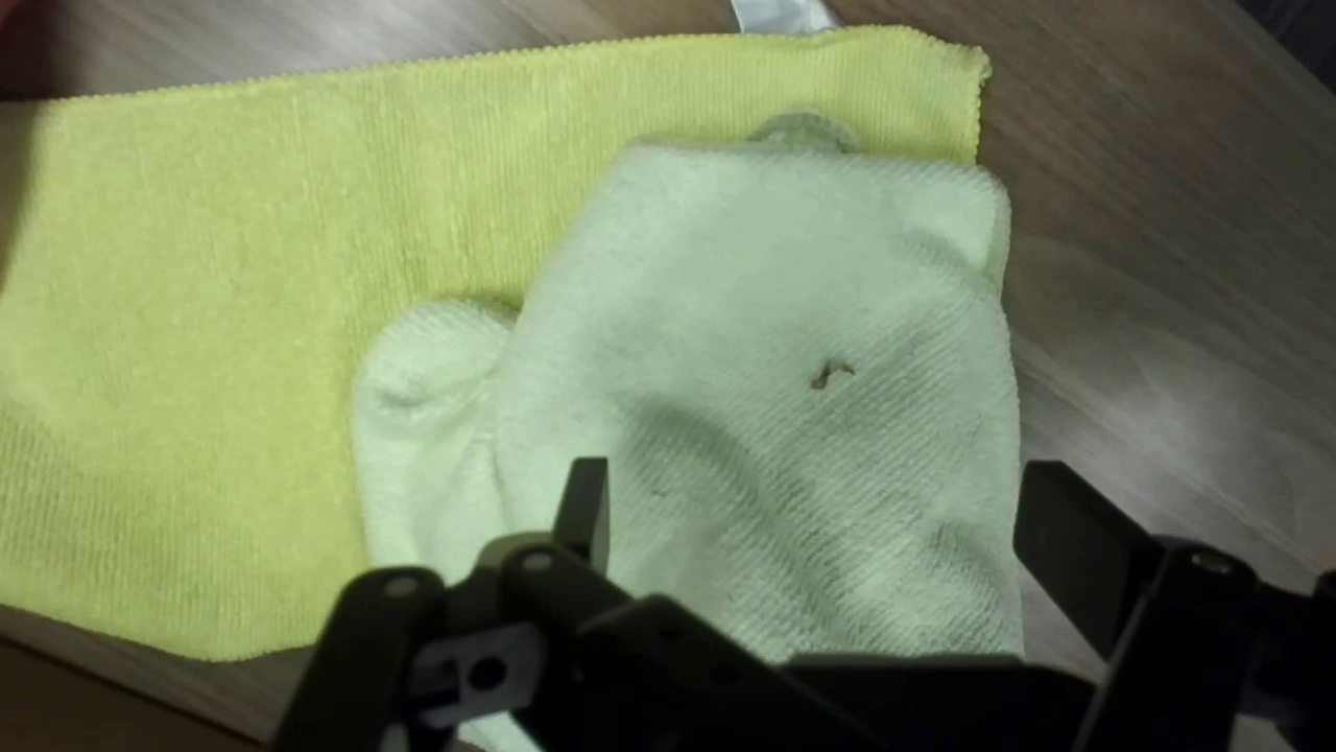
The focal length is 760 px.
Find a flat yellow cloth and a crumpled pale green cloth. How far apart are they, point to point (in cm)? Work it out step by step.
Flat yellow cloth: pixel (210, 314), depth ≈ 21.0 cm
Crumpled pale green cloth: pixel (731, 262), depth ≈ 19.0 cm
Offset across the image ≈ 14.2 cm
Depth offset = 21.0 − 19.0 = 2.0 cm
Distance = √(offset across the image² + depth offset²) = √(14.2² + 2.0²) = 14.3 cm
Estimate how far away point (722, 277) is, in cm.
19.1
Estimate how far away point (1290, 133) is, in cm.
22.5
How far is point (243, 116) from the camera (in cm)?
20.1
